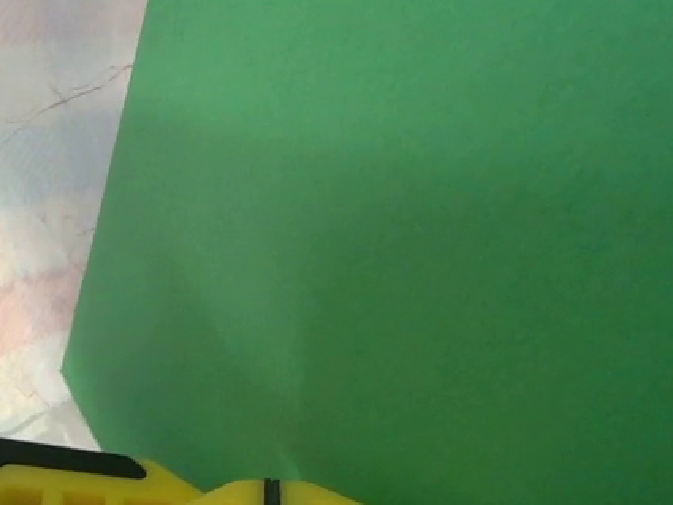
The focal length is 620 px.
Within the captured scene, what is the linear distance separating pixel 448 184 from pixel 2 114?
5.29 inches

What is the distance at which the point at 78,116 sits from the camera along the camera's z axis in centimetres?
12.5

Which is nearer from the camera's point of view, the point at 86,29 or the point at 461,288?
the point at 461,288

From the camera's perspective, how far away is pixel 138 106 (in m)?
0.108

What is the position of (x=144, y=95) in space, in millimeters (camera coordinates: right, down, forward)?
(-33, -27, 105)

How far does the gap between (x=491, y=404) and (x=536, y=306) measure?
1.4cm

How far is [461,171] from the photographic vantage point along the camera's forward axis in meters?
0.067

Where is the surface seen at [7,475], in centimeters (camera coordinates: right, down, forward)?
(-5.9, 4.0, 10.3)

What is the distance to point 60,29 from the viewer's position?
12.0cm

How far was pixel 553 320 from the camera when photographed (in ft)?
0.212

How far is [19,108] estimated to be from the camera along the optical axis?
145mm

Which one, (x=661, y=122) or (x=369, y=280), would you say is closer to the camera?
(x=661, y=122)

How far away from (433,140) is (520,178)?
0.41 inches

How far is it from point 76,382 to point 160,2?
0.117m

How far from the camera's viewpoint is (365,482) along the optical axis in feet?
0.301

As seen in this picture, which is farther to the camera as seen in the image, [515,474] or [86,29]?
[86,29]

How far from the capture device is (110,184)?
0.405 feet

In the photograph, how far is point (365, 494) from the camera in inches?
3.64

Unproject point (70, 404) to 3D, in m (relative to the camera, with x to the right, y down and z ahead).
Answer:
(-0.081, 0.047, 0.180)

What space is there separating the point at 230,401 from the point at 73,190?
0.063 metres

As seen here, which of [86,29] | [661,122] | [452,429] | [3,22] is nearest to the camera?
[661,122]

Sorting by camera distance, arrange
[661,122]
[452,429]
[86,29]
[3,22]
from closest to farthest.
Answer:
[661,122]
[452,429]
[86,29]
[3,22]

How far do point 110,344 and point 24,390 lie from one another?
0.309 ft
